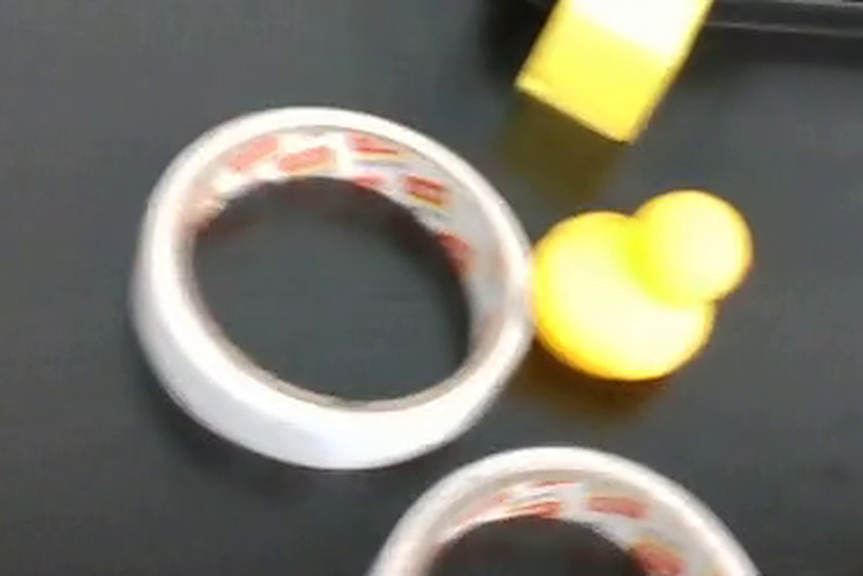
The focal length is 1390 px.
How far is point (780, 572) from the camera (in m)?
0.347
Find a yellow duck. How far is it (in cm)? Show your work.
Pixel: (625, 288)
Endpoints: (535, 316), (747, 265)
Size in the image = sqrt((747 - 535)**2 + (316 - 265)**2) = 218 px
Physical size ~ 5.5 cm
Depth = focal length * physical size / size in the image = 1390 * 5.5 / 218 = 35.1 cm
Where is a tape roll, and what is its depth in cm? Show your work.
Pixel: (285, 422)
Endpoints: (133, 289), (526, 289)
Size in the image = 526 - 133 = 393 px
Physical size ~ 9.6 cm
Depth = focal length * physical size / size in the image = 1390 * 9.6 / 393 = 34.0 cm
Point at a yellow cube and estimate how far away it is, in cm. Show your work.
Pixel: (625, 21)
Endpoints: (556, 9), (676, 73)
Size in the image = sqrt((676 - 556)**2 + (73 - 9)**2) = 136 px
Physical size ~ 3.9 cm
Depth = focal length * physical size / size in the image = 1390 * 3.9 / 136 = 39.9 cm
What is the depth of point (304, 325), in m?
0.347
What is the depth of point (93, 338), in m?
0.326
